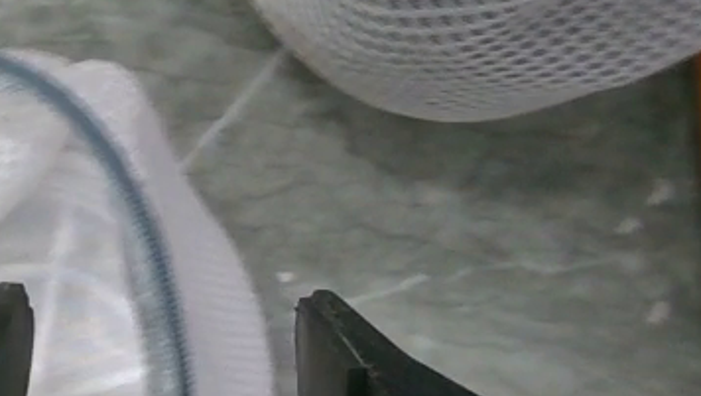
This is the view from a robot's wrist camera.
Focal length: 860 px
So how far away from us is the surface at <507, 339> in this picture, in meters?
0.299m.

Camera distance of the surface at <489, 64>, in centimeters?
21.5cm.

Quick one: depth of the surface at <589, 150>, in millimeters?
303mm.

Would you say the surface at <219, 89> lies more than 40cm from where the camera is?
Nope.

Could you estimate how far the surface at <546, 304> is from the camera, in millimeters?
302mm.

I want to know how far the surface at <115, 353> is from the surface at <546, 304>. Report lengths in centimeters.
14.4cm.

